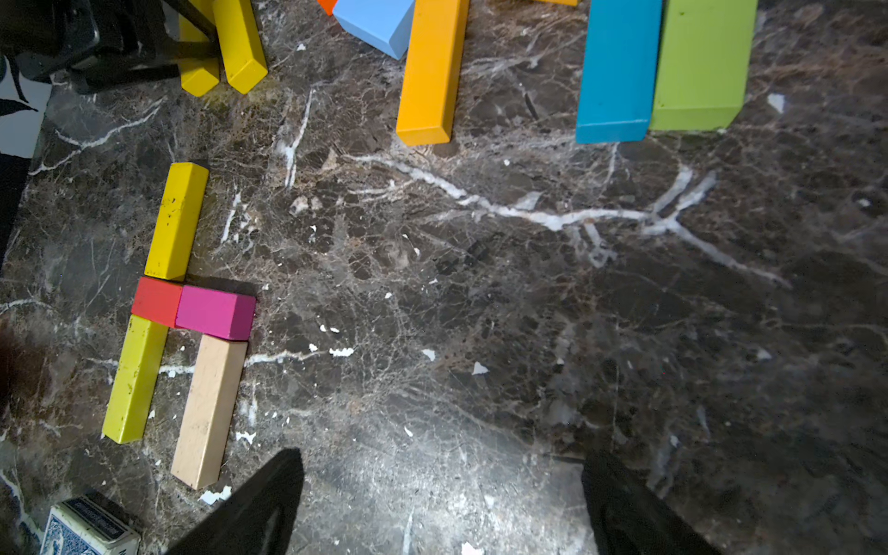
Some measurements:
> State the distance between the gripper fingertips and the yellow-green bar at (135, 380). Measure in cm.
27.8 cm.
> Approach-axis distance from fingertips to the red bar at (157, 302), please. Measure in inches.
5.8 in.
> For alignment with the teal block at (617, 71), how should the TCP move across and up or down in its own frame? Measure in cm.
Right: 7.8 cm, then up: 10.5 cm.
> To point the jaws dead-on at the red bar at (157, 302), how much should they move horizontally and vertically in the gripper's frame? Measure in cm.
Left: 22.2 cm, then down: 3.1 cm.
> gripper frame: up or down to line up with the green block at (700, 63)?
Up.
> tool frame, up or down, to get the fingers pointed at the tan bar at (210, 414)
Down.
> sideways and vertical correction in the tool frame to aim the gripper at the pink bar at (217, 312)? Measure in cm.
Left: 15.5 cm, then down: 2.4 cm.
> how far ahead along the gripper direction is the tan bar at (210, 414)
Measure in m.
0.084 m.
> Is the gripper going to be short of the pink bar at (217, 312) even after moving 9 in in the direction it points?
No.
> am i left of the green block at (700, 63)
Yes.
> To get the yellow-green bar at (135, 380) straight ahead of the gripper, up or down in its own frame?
Down.
